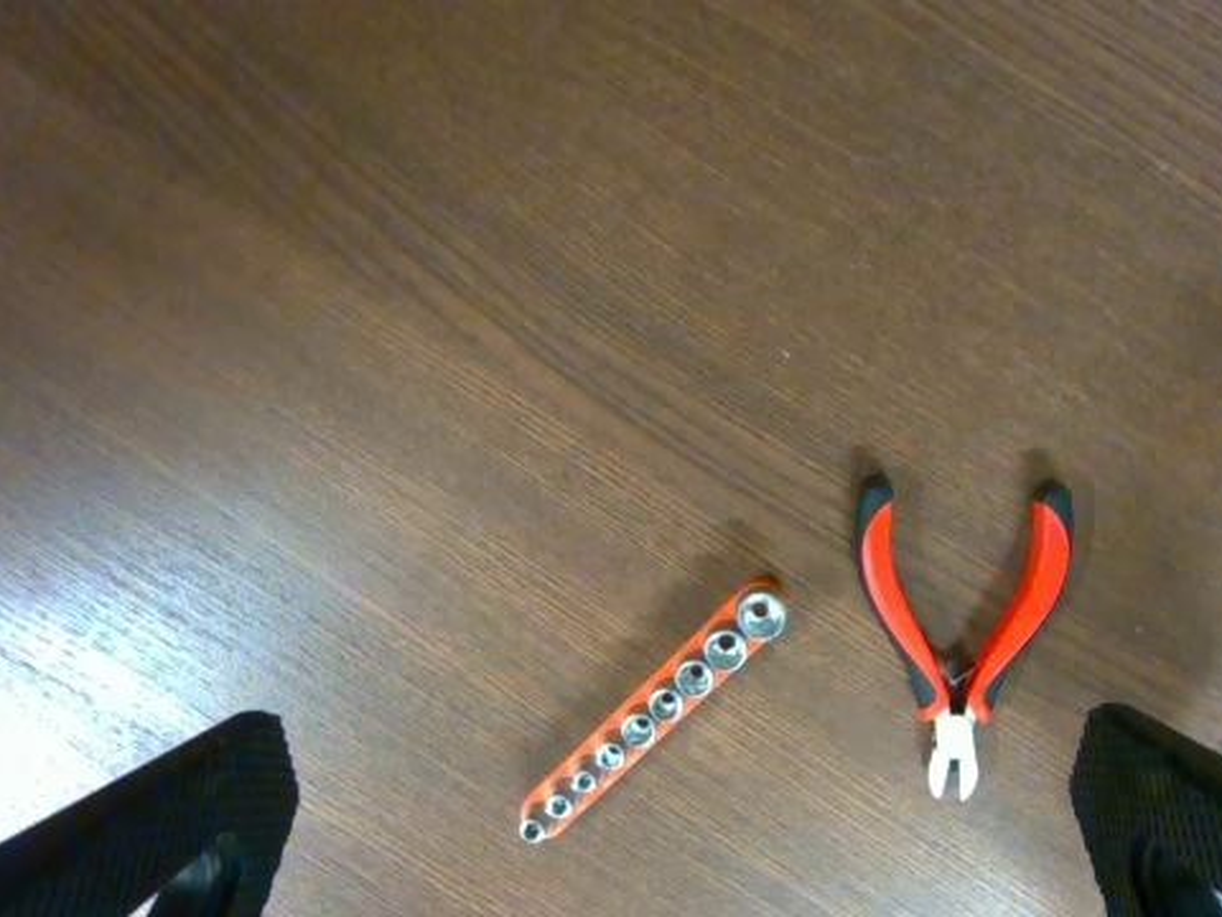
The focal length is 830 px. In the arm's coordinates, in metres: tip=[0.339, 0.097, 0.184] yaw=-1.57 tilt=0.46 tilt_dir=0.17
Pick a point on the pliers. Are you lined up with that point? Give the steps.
Pliers: at (955, 696)
Going straight down, the gripper lands at: (733, 558)
Offset right in the image ≈ 0.075 m
Offset up in the image ≈ -0.044 m
Image right, in the arm's axes = (cos(yaw), sin(yaw)) = (cos(-1.57), sin(-1.57)) = (0.001, -1.000)
Image up, in the arm's axes = (-sin(yaw), cos(yaw)) = (1.000, 0.001)
Move = offset right × image right + offset up × image up = 0.075 × (0.001, -1.000) + (-0.044) × (1.000, 0.001) = (-0.044, -0.075) m
Target = tip + move = (0.339, 0.097) + (-0.044, -0.075) = (0.295, 0.022) m
Distance to move = √((-0.044)² + (-0.075)²) = 0.087 m
Lined up (within 0.02 m)? 0.087 ≥ 0.02, so no
